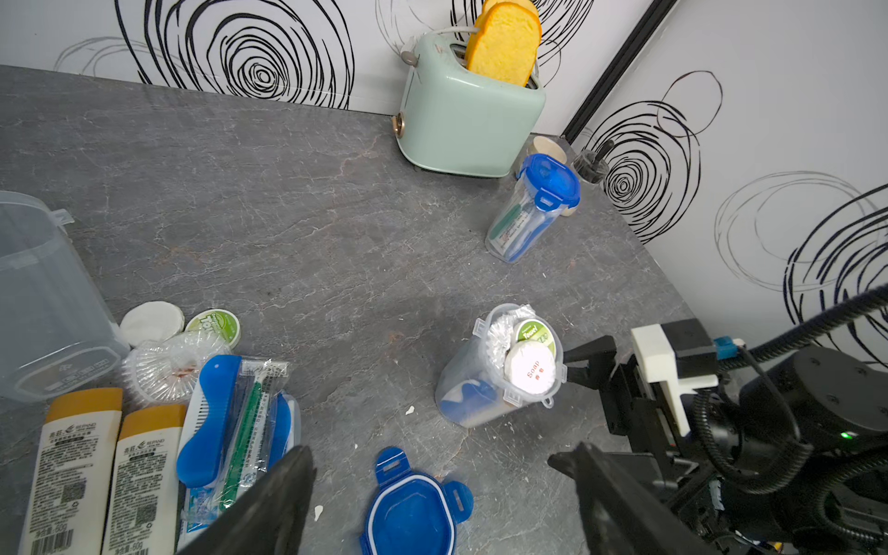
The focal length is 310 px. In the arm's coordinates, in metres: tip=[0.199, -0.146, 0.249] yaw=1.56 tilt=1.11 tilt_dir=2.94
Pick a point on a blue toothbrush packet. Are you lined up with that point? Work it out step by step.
Blue toothbrush packet: at (231, 418)
Going straight down, the gripper lands at: (345, 493)
Gap right in the image ~ -0.106 m
Gap up in the image ~ 0.048 m
Image right, in the arm's axes = (cos(yaw), sin(yaw)) = (cos(1.56), sin(1.56)) = (0.011, 1.000)
Image up, in the arm's axes = (-sin(yaw), cos(yaw)) = (-1.000, 0.011)
Move = gap right * image right + gap up * image up = -0.106 * (0.011, 1.000) + 0.048 * (-1.000, 0.011) = (-0.049, -0.105) m
Target = tip + move = (0.199, -0.146) + (-0.049, -0.105) = (0.150, -0.251) m
Distance to move = sqrt((-0.049)**2 + (-0.105)**2) = 0.116 m
Lined up (within 0.02 m)? 0.116 >= 0.02, so no
